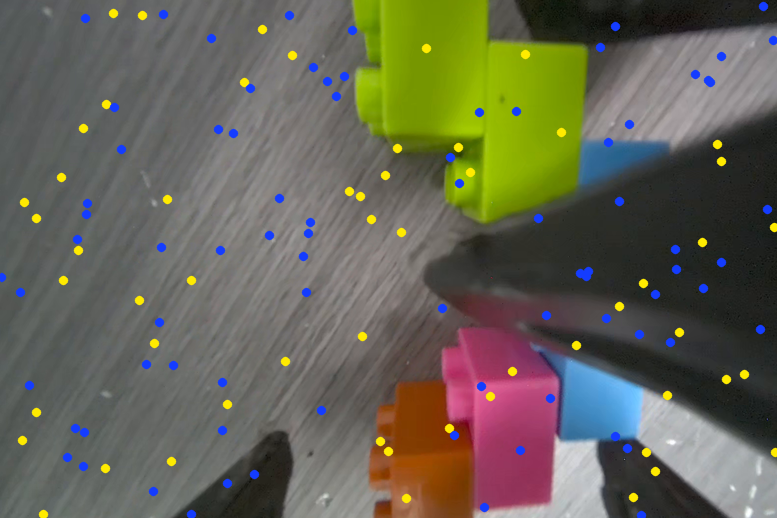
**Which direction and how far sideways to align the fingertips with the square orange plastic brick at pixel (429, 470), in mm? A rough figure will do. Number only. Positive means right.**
-2

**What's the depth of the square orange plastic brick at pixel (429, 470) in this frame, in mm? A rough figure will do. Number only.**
71

